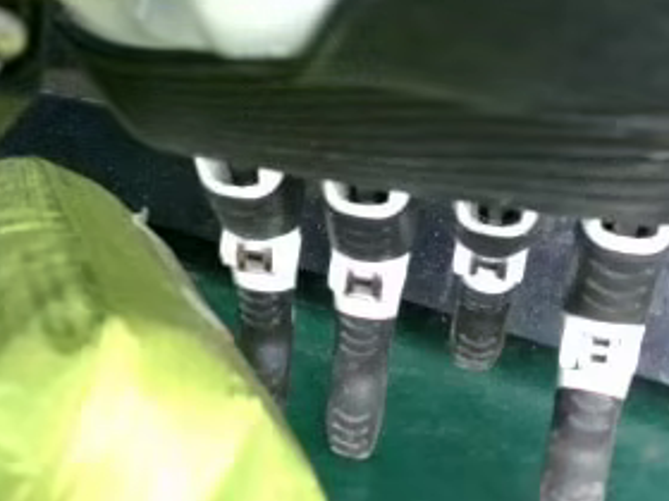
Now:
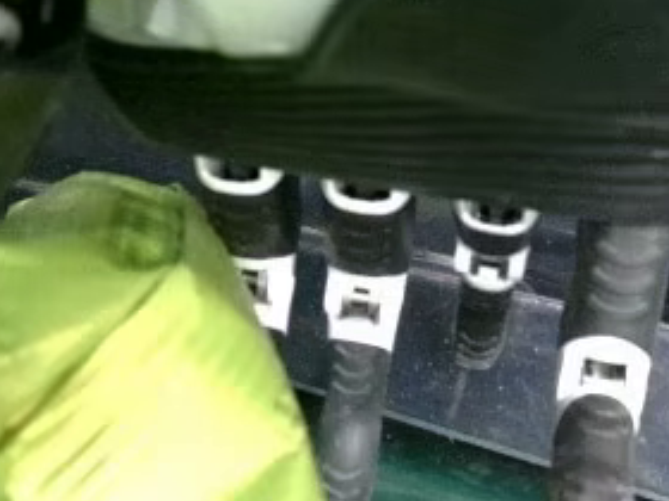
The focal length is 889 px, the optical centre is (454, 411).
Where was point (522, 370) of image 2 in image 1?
hidden
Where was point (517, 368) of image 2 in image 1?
hidden
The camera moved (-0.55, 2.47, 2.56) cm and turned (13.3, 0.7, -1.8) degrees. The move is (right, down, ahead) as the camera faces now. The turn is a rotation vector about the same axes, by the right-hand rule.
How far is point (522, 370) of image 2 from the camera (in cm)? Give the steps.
Match in image 1: hidden, so can't triangulate
Estimated depth: about 21.0 cm
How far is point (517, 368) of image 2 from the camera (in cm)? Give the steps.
Match in image 1: hidden, so can't triangulate
Estimated depth: about 21.0 cm
